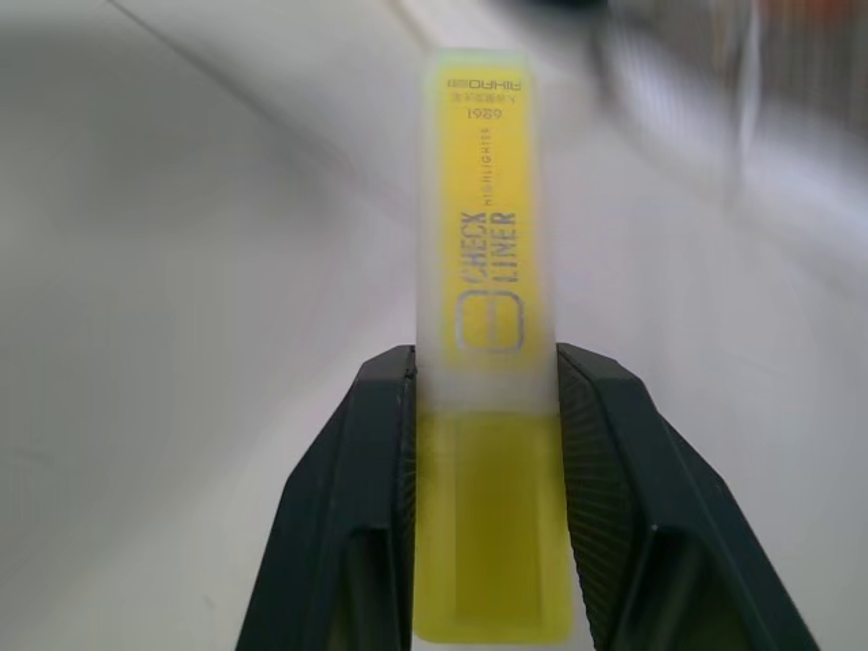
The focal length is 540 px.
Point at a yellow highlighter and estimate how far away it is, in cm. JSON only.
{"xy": [492, 582], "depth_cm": 8.2}
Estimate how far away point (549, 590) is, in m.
0.08
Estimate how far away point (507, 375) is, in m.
0.09
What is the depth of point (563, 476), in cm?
8.4
